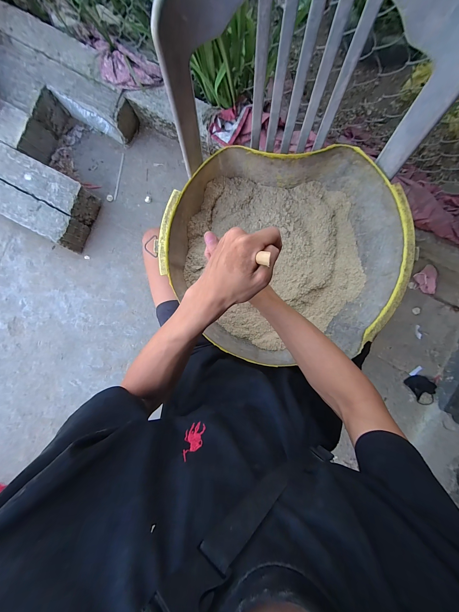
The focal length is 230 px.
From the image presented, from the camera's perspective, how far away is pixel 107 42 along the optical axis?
82.1cm

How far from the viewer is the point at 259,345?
51.0 centimetres

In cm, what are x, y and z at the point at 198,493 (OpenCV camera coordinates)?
(-2.6, 15.8, 19.6)

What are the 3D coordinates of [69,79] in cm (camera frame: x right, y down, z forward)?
(-61.1, -86.9, 89.5)

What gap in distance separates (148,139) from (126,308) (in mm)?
757

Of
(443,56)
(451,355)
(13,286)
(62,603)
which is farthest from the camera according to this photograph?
(13,286)

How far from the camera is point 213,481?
0.209 m

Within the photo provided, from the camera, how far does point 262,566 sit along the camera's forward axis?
0.144 meters

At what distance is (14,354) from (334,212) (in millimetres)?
1485

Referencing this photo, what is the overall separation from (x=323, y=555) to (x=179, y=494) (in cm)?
11.1

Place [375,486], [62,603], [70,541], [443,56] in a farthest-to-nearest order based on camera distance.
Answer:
[443,56] → [375,486] → [70,541] → [62,603]

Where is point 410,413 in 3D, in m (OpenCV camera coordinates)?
(0.784, 0.465, 1.014)

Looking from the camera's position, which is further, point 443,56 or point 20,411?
point 20,411

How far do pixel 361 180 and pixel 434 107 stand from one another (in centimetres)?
14.4

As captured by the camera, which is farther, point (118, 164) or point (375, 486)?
point (118, 164)

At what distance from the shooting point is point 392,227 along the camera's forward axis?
429mm

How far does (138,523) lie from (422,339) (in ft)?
4.037

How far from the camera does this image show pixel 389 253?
44.2 cm

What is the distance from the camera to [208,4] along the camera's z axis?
0.277m

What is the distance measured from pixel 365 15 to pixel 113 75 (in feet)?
3.051

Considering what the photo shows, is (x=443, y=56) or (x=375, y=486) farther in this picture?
(x=443, y=56)

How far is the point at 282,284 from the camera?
0.544m

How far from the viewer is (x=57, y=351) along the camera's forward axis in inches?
43.89
